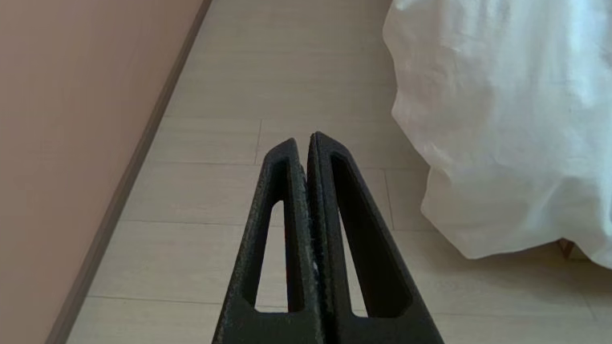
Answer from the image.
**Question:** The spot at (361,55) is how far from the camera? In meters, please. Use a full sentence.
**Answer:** The distance from the camera to the spot at (361,55) is 1.670m.

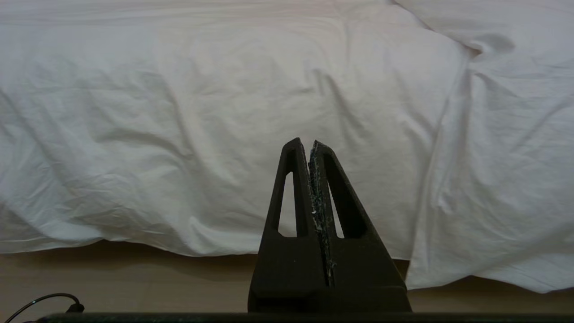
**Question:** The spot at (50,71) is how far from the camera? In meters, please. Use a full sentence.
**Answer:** The distance from the camera to the spot at (50,71) is 0.528m.

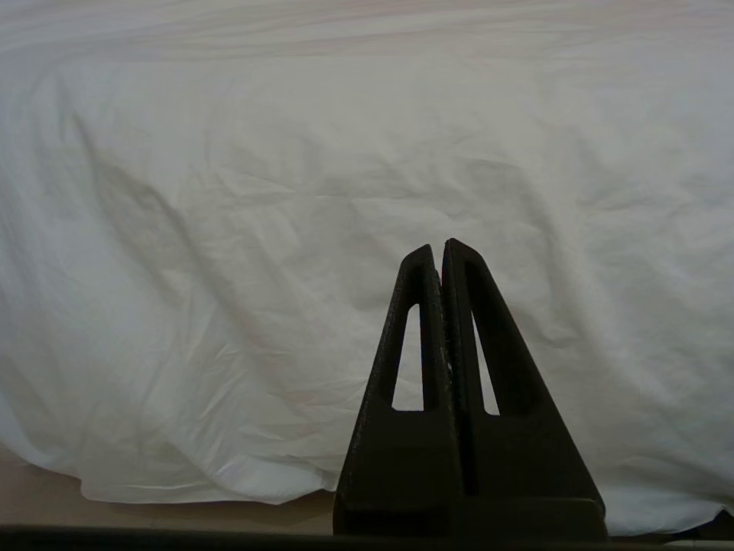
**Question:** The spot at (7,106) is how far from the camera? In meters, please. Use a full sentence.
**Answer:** The distance from the camera to the spot at (7,106) is 0.502m.

